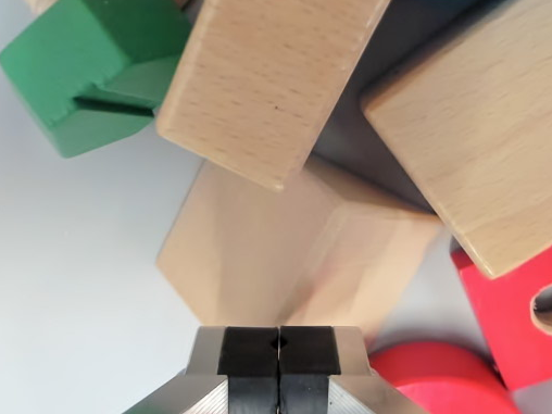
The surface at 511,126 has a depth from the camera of 9.9 centimeters.
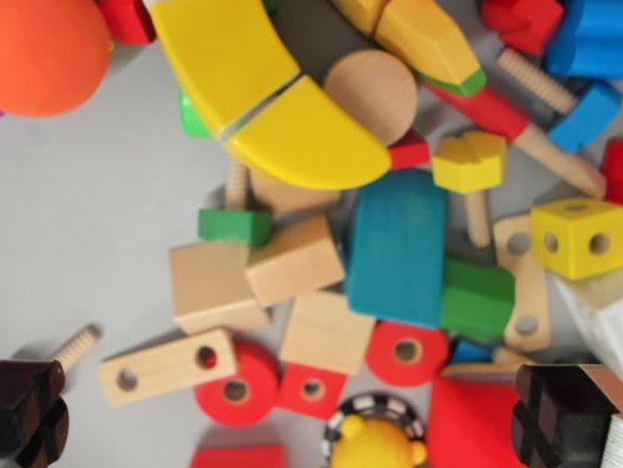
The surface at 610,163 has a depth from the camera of 29.5 centimeters.
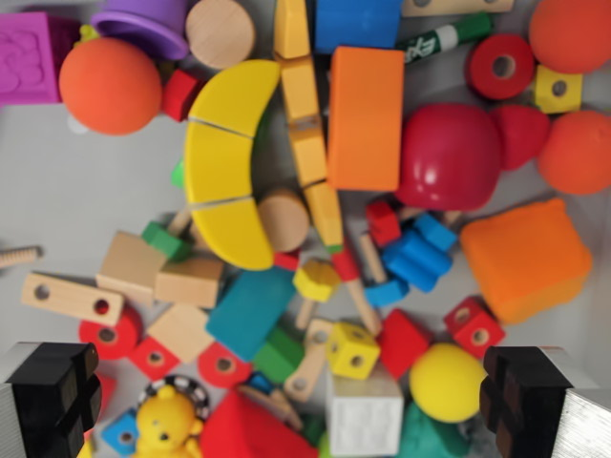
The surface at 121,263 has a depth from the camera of 38.0 centimeters.
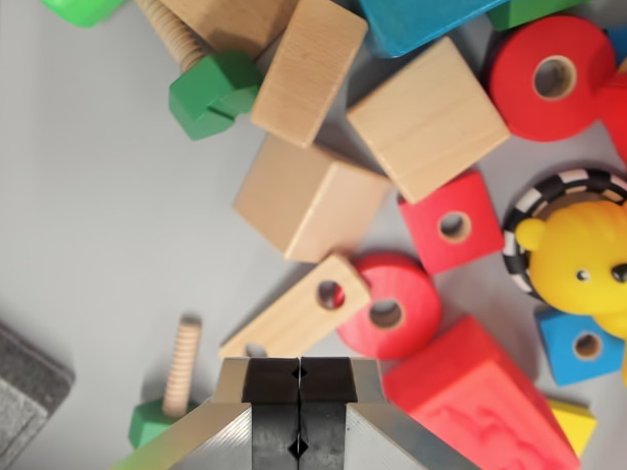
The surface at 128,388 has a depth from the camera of 25.8 centimeters.
